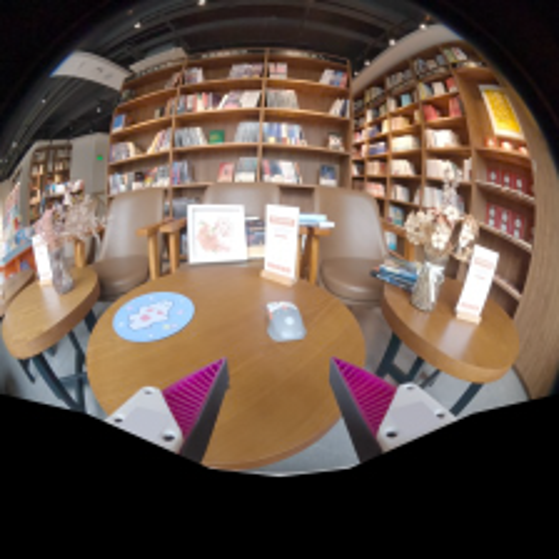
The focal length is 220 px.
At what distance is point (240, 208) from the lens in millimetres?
1056

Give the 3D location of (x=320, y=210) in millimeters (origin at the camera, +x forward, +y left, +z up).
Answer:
(1194, -235, 386)

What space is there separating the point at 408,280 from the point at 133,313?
31.64 inches

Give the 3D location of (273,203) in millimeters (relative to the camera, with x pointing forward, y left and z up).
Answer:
(1172, 35, 419)

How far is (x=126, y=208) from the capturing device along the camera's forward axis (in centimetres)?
106.6

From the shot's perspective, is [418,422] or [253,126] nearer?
[418,422]

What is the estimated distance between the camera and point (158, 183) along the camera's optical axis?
1813 mm

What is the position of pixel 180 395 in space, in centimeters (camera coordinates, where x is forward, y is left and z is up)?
(9.6, 5.3, -6.3)

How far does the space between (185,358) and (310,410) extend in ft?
0.715

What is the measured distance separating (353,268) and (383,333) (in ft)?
1.971

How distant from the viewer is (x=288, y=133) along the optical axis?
5.558 ft

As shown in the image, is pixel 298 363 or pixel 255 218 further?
pixel 255 218

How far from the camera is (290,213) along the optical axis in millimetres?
553

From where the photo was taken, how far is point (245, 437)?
21.1 cm

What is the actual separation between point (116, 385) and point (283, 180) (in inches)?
78.52

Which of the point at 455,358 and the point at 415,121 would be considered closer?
the point at 455,358

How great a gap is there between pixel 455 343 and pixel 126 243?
61.75 inches

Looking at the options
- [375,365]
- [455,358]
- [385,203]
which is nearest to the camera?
[455,358]

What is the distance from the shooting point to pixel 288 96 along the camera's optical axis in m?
1.487

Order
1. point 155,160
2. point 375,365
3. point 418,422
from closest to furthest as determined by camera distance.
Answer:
point 418,422 → point 375,365 → point 155,160

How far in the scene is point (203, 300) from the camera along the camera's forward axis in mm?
509

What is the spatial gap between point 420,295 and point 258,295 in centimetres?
44.1

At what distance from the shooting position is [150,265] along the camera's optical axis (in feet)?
3.018
